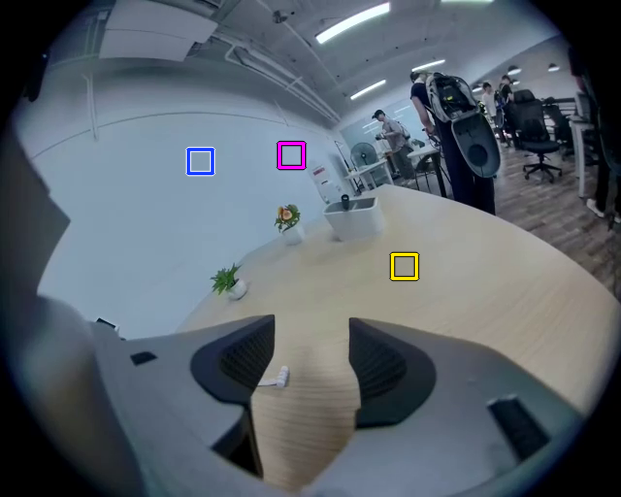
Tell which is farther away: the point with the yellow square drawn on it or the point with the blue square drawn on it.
The point with the blue square drawn on it is further.
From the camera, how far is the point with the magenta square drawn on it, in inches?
The camera is 81.4in from the point with the magenta square drawn on it.
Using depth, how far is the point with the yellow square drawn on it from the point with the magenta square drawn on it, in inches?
94.4in
